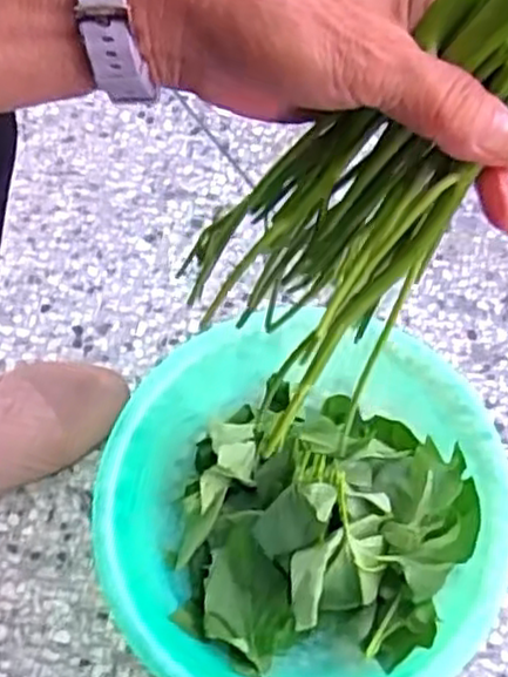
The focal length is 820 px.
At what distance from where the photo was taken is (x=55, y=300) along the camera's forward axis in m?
0.743

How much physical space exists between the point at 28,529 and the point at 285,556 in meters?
0.210

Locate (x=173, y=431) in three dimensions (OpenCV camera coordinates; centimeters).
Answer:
(-6.6, 7.5, 68.7)

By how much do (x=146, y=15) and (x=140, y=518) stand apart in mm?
469

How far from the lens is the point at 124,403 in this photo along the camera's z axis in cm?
65.9

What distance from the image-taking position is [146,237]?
0.762 metres

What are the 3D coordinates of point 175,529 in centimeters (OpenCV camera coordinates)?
(-6.1, 15.0, 66.5)

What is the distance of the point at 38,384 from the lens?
0.678 metres

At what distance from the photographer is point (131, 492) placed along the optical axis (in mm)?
678

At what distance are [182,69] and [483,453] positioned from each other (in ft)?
1.607

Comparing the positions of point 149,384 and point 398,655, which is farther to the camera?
point 149,384

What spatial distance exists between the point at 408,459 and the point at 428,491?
4.3 cm

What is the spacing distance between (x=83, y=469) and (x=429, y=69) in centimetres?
51.0

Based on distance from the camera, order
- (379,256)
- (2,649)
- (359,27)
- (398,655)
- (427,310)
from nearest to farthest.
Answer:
1. (359,27)
2. (379,256)
3. (398,655)
4. (2,649)
5. (427,310)

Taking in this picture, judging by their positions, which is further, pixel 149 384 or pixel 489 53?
pixel 149 384

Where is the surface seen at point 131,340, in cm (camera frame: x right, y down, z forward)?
(-10.5, 0.1, 72.4)

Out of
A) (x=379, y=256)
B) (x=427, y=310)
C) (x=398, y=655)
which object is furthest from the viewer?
(x=427, y=310)

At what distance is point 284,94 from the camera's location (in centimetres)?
27.5

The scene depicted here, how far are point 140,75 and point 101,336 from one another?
46.3 centimetres

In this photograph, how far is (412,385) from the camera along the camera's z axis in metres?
0.695

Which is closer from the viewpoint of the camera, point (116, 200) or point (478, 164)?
point (478, 164)

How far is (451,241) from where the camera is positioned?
75.0 centimetres

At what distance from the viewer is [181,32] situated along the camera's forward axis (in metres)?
0.270
